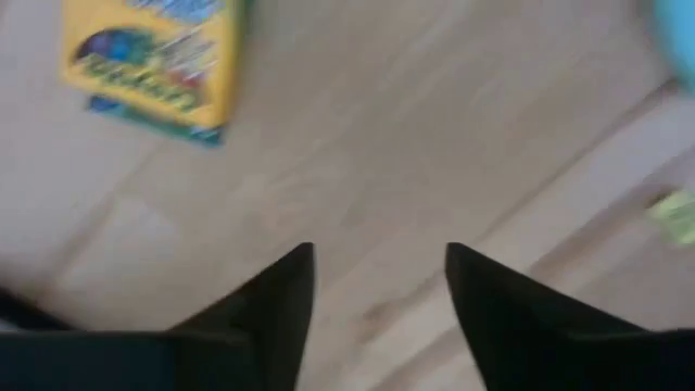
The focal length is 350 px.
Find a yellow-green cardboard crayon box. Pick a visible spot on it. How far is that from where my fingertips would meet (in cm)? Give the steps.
Where the fingertips would meet: at (383, 260), depth: about 11.0 cm
Yellow-green cardboard crayon box: at (150, 49), depth: about 15.7 cm
Forward = object depth - fingertip depth = 15.7 - 11.0 = 4.7 cm
Right of the fingertips: about -10.0 cm
Down from the fingertips: about -8.6 cm
Straight-line distance = sqrt(forward^2 + right^2 + down^2) = sqrt(4.7^2 + (-10.0)^2 + (-8.6)^2) = 14.0 cm
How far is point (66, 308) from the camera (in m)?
0.243
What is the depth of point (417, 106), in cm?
19.9
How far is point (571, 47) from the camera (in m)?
0.190
